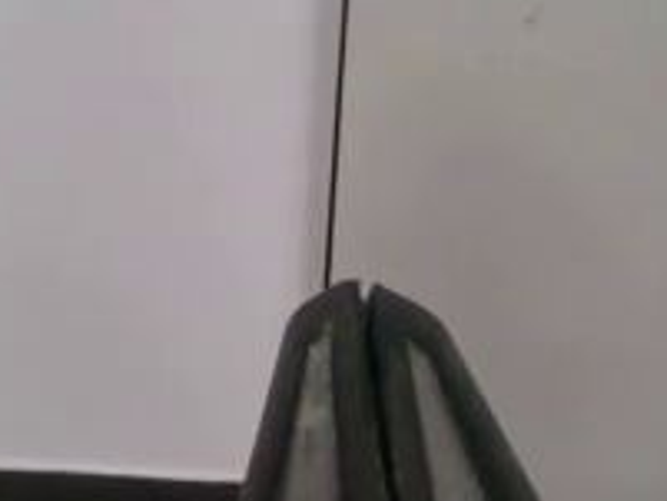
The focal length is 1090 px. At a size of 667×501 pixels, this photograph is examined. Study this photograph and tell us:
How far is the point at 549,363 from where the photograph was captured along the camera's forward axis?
1.872 feet

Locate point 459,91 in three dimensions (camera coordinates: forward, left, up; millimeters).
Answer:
(471, -52, 65)

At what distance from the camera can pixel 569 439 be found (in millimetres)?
607

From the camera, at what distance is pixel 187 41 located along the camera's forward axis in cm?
74.0

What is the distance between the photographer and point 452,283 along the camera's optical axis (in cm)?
53.4

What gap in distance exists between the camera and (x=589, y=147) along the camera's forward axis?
49.0cm

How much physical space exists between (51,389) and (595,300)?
0.545 meters

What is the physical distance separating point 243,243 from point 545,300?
34.3 centimetres

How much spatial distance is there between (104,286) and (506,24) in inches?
19.42

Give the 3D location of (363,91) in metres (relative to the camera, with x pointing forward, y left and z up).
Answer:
(0.467, -0.012, 0.065)

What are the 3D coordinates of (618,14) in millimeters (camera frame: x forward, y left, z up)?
(454, -112, 92)

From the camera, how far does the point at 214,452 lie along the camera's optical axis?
3.213 feet

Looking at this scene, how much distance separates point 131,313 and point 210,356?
77mm

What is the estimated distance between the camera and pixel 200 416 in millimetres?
951

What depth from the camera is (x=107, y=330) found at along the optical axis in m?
0.891

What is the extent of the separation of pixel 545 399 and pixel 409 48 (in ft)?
0.728

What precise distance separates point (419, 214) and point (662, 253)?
11.8cm

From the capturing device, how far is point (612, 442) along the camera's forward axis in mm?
610
